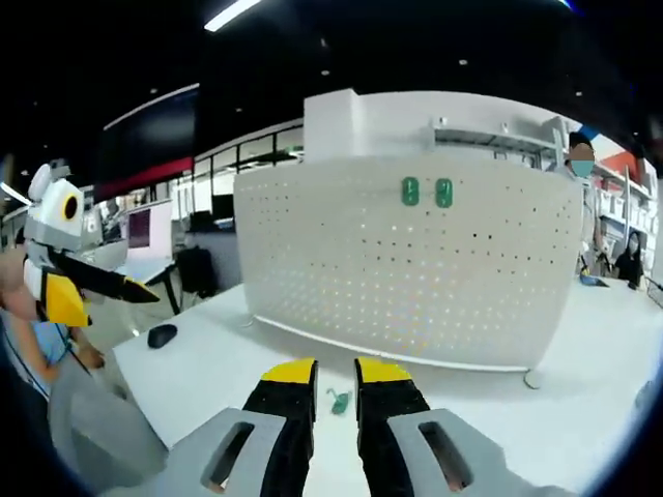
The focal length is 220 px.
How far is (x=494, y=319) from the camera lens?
0.293 metres

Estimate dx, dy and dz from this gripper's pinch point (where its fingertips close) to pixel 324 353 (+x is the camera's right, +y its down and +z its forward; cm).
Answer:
(-3.3, 14.5, 29.4)

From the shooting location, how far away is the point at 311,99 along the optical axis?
8.250ft

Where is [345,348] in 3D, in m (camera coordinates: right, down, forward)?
(0.021, 0.195, 0.437)

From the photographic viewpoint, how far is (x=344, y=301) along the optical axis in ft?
1.354

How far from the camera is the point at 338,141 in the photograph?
8.371ft

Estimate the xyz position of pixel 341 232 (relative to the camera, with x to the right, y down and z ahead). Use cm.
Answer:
(1.0, -4.2, 37.8)

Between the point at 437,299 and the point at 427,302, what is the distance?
19 mm

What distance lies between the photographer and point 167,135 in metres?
0.492

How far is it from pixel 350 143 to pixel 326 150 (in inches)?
13.20

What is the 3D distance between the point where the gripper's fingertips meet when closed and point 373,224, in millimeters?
251

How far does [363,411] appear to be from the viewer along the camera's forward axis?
0.063 metres

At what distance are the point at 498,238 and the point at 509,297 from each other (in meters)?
0.103

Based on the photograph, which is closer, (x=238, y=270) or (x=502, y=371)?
(x=502, y=371)

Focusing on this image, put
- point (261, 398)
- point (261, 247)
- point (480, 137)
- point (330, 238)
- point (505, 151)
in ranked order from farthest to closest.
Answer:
point (505, 151) → point (480, 137) → point (261, 247) → point (330, 238) → point (261, 398)

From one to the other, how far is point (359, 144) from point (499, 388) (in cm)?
286.6

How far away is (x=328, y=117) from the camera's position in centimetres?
250.7

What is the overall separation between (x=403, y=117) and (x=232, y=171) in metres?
3.792

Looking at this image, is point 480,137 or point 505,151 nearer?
point 480,137

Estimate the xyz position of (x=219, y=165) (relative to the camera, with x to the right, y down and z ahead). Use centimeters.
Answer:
(-282.9, -222.6, 446.9)

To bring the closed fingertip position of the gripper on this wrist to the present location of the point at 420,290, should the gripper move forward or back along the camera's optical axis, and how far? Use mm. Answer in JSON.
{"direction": "forward", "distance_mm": 215}

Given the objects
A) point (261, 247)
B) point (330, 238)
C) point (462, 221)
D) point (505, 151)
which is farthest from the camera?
point (505, 151)

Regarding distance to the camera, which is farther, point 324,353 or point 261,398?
point 324,353

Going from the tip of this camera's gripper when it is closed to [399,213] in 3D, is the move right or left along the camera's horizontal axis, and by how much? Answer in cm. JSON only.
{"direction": "right", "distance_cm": 8.8}

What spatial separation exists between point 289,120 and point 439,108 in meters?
2.574

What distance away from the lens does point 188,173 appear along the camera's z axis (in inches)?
21.61

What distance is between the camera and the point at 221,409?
0.840 feet
